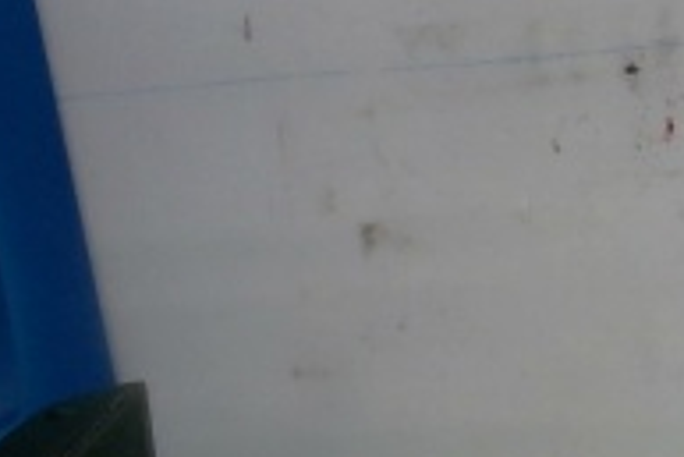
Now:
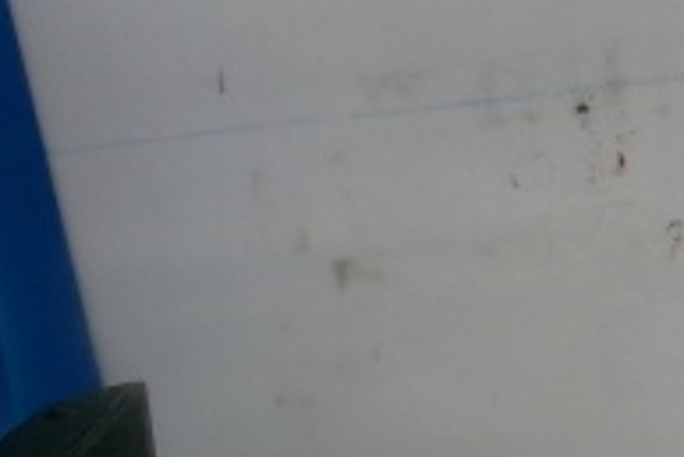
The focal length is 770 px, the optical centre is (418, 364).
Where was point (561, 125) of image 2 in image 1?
[608, 87]
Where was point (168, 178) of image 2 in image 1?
[187, 131]
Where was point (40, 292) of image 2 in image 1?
[48, 246]
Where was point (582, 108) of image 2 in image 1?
[632, 68]
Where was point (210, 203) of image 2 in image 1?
[231, 159]
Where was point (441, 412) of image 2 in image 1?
[468, 389]
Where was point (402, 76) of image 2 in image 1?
[442, 28]
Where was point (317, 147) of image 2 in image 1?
[348, 101]
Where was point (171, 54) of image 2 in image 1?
out of view
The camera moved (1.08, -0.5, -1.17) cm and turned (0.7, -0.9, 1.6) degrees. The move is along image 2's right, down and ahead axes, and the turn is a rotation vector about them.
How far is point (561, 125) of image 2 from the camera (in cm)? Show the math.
In image 1: (608, 87)
Lens distortion: small
With the camera's turn undone = (608, 87) rotated by (-0.7, 0.9, -1.6) degrees = (612, 91)
Shift in x = 612 - 561 = 51 px
Pixels from centre = 612 - 418 = 194 px
Depth = (focal length * move right - pixels from centre * move ahead) / shift = (770 * 1.08 - 194 * (-1.17)) / 51 = (831.6 - (-226.98)) / 51 = 1058.58 / 51 = 20.8 cm
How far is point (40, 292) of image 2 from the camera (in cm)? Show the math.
In image 1: (48, 246)
Lens distortion: small
With the camera's turn undone = (48, 246) rotated by (-0.7, 0.9, -1.6) degrees = (60, 267)
Shift in y = 267 - 292 = -25 px
Pixels from centre = 267 - 364 = -97 px
Depth = (focal length * move down - pixels from centre * move ahead) / shift = (770 * (-0.5) - (-97) * (-1.17)) / (-25) = (-385 - 113.49) / (-25) = -498.49 / (-25) = 19.9 cm
